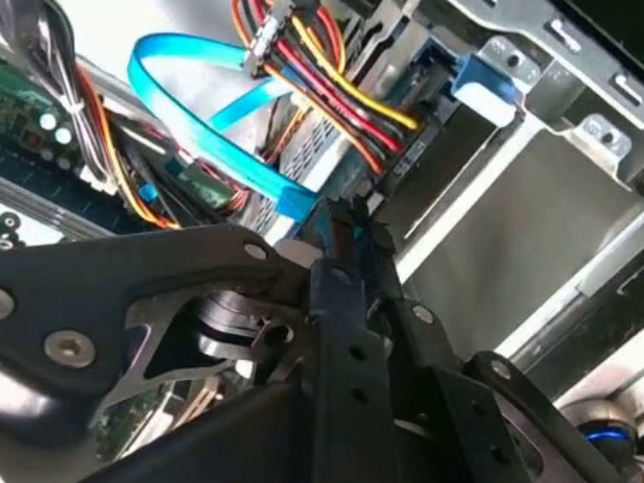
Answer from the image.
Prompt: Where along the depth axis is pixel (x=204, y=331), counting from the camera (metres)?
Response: 0.105 m

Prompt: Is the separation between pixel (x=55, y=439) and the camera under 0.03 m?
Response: no

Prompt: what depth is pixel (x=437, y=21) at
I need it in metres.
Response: 0.147 m

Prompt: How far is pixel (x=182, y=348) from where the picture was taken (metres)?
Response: 0.102 m

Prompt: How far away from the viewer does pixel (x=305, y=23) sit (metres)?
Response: 0.147 m

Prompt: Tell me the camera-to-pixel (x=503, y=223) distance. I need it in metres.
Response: 0.250 m

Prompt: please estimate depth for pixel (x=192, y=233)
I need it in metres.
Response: 0.105 m

